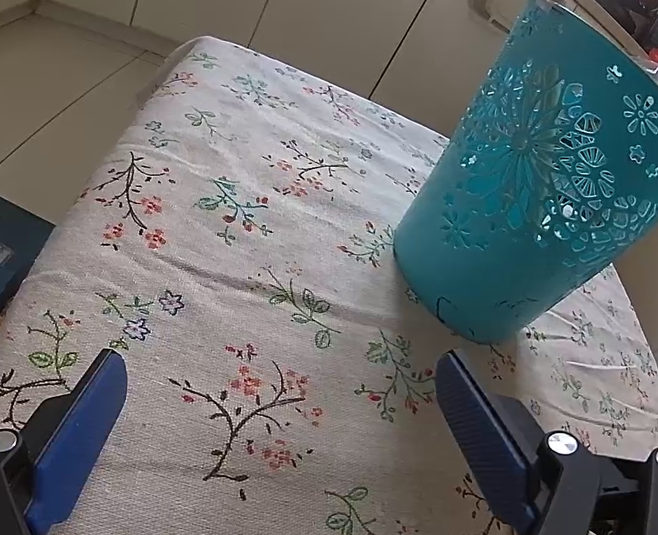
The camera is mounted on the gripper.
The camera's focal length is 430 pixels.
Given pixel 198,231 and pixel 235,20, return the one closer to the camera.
pixel 198,231
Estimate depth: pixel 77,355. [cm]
11.9
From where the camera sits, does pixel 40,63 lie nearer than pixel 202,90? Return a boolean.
False
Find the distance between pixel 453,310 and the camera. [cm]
21.8
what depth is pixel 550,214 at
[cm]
16.6
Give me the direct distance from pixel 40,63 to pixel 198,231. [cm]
110.0
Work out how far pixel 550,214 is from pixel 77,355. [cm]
19.1
